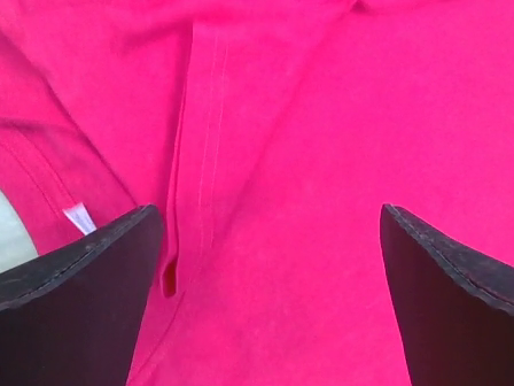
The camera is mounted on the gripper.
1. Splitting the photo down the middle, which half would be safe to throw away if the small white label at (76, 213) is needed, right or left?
Right
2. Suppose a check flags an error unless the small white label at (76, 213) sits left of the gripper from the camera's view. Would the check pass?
Yes
